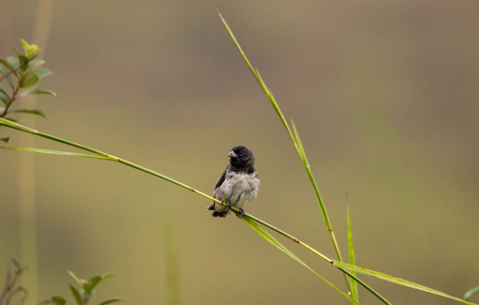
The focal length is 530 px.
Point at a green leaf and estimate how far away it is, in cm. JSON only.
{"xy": [351, 256], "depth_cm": 70.3}
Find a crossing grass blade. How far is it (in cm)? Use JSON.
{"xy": [287, 252], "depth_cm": 67.1}
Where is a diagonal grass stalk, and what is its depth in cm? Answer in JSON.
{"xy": [295, 143], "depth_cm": 67.8}
